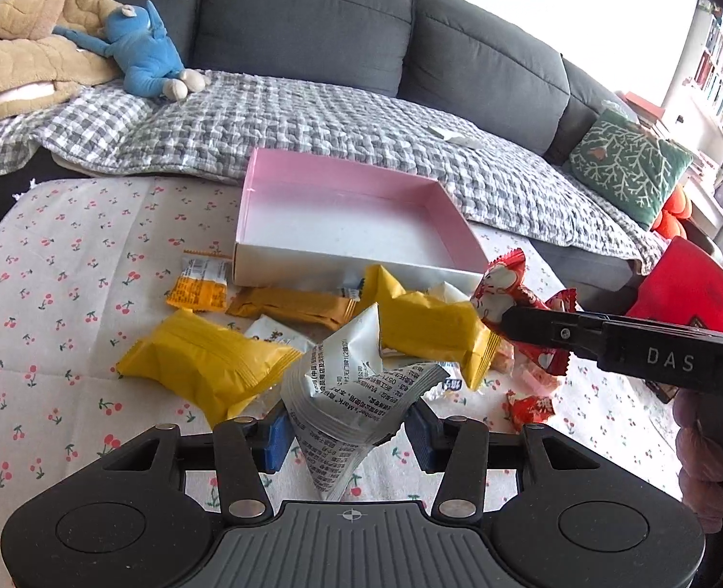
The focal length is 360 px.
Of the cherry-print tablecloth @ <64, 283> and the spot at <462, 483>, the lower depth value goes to the spot at <462, 483>.
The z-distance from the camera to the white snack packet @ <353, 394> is 12.0 cm.
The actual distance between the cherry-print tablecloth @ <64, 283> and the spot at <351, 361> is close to 28.7 cm.
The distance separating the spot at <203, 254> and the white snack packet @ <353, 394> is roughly 24.9 cm.
